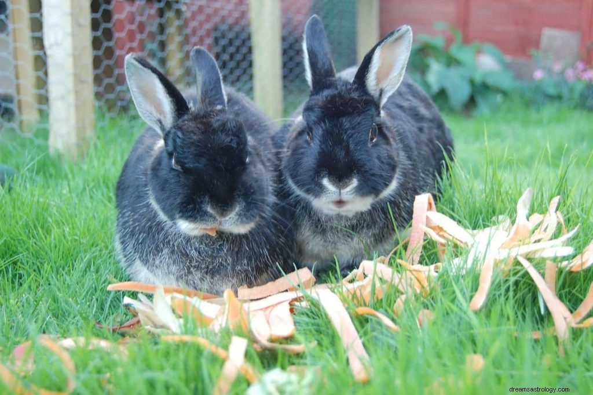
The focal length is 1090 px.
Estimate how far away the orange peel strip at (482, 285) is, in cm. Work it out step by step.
Opposite edges: (492, 257), (475, 311)
Actual size ~ 4.6 cm
Apparent size = sqrt((492 - 475)**2 + (311 - 257)**2) = 57 px
Distance from the camera = focal length * actual size / apparent size = 1090 * 4.6 / 57 = 88.0 cm
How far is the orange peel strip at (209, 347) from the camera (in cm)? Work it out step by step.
Opposite edges: (168, 334), (256, 378)
Actual size ~ 7.5 cm
Apparent size = sqrt((256 - 168)**2 + (378 - 334)**2) = 98 px
Distance from the camera = focal length * actual size / apparent size = 1090 * 7.5 / 98 = 83.4 cm
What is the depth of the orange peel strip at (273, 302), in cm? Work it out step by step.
Opposite edges: (243, 304), (302, 297)
Actual size ~ 5.1 cm
Apparent size = sqrt((302 - 243)**2 + (304 - 297)**2) = 59 px
Distance from the camera = focal length * actual size / apparent size = 1090 * 5.1 / 59 = 94.2 cm
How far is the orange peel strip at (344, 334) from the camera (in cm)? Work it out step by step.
Opposite edges: (320, 288), (368, 380)
Actual size ~ 8.1 cm
Apparent size = sqrt((368 - 320)**2 + (380 - 288)**2) = 104 px
Distance from the camera = focal length * actual size / apparent size = 1090 * 8.1 / 104 = 84.9 cm
